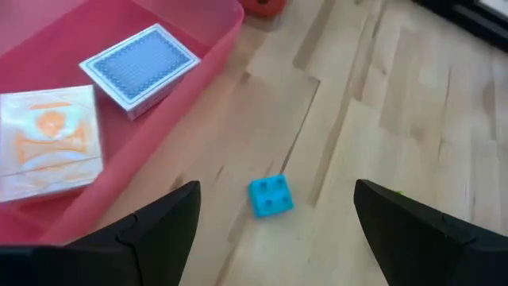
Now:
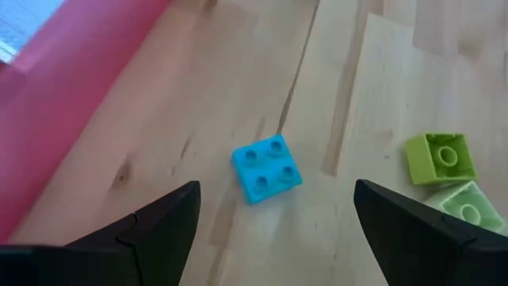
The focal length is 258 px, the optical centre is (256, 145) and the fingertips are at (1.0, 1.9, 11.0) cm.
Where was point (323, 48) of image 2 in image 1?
[317, 118]
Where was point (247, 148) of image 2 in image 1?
[261, 180]
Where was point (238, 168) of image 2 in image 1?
[253, 192]
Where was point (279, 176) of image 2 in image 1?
[280, 202]
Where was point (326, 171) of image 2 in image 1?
[309, 203]
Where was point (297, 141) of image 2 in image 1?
[294, 180]
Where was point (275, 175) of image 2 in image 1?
[278, 200]
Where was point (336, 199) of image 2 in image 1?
[314, 223]
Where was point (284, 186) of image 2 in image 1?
[282, 208]
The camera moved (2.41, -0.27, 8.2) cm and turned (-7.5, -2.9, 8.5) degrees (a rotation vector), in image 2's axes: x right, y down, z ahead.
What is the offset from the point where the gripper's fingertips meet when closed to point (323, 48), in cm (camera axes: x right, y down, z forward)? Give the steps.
In image 1: (317, 118)
Lens distortion: small
With the camera's turn undone = (317, 118) rotated by (7.5, 2.9, -8.5) degrees = (325, 73)
Disparity in y = 73 - 48 = 25 px
Pixels from centre = 73 - 145 = -72 px
Depth = (focal length · move down - pixels from centre · move ahead) / disparity = (258 · (-0.27) - (-72) · 8.2) / 25 = (-69.66 - (-590.4)) / 25 = 520.74 / 25 = 20.8 cm
Right of the camera = (x - centre x) · depth / focal length = (323 - 256) · 20.8 / 258 = 5.4 cm
Down from the camera = (y - centre y) · depth / focal length = (48 - 145) · 20.8 / 258 = -7.8 cm
Offset = (right, down, depth) - fingertips = (5.4, -7.8, 20.8) - (1.0, 1.9, 11.0) = (4.4, -9.7, 9.8) cm
Would the fingertips close on that exact spot? no
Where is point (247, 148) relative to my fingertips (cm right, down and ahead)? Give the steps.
In image 1: (261, 180)
Lens distortion: small
With the camera's turn undone = (261, 180) rotated by (7.5, 2.9, -8.5) degrees = (277, 144)
Disparity in x = 277 - 247 = 30 px
Pixels from centre = 277 - 256 = 21 px
Depth = (focal length · move right - pixels from centre · move ahead) / disparity = (258 · 2.41 - 21 · 8.2) / 30 = (621.78 - 172.2) / 30 = 449.58 / 30 = 15.0 cm
Right of the camera = (x - centre x) · depth / focal length = (247 - 256) · 15.0 / 258 = -0.5 cm
Down from the camera = (y - centre y) · depth / focal length = (148 - 145) · 15.0 / 258 = 0.2 cm
Offset = (right, down, depth) - fingertips = (-0.5, 0.2, 15.0) - (1.0, 1.9, 11.0) = (-1.5, -1.7, 4.0) cm
Would the fingertips close on that exact spot? no
